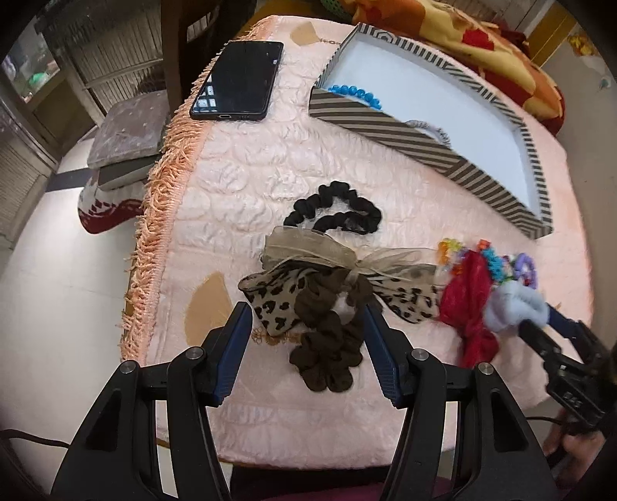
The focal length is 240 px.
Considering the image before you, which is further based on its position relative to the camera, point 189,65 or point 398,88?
point 189,65

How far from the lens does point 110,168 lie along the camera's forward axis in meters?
0.470

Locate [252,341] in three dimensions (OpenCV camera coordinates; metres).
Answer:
(-0.035, 0.058, 0.145)

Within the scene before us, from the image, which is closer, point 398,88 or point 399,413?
point 399,413

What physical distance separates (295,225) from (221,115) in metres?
0.127

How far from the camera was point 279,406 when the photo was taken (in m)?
0.138

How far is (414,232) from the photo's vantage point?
18.2 centimetres

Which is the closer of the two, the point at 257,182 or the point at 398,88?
the point at 257,182

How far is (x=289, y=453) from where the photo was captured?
128 millimetres

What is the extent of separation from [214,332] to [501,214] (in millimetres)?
296

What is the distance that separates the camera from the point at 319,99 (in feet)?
0.568

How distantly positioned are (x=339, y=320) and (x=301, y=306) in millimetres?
26

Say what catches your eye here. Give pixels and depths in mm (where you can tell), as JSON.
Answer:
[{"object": "leopard bow", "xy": [278, 289], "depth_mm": 146}, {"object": "black phone", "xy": [239, 80], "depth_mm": 192}, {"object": "pink quilted table cover", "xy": [251, 173], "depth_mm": 175}, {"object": "brown scrunchie", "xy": [328, 347], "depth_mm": 132}, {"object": "striped box", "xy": [390, 130], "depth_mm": 179}, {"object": "black scrunchie", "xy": [335, 212]}]

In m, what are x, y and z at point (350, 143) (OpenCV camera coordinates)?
(0.040, -0.097, 0.194)

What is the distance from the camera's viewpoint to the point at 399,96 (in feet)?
0.723

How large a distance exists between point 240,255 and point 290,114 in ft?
0.453

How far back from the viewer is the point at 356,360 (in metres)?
0.133

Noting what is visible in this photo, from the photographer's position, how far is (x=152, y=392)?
0.060 m
